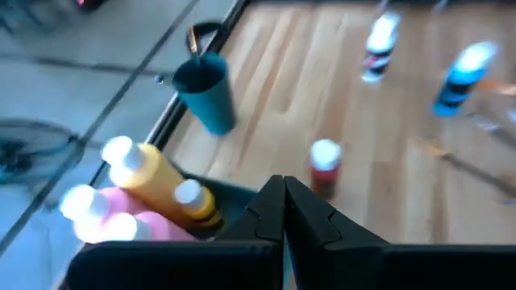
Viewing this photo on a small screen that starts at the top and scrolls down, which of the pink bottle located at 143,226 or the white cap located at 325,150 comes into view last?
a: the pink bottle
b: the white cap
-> a
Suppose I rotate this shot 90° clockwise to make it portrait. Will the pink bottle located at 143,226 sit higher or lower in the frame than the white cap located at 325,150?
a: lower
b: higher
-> b
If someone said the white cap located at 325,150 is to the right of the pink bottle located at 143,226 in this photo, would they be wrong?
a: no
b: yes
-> a
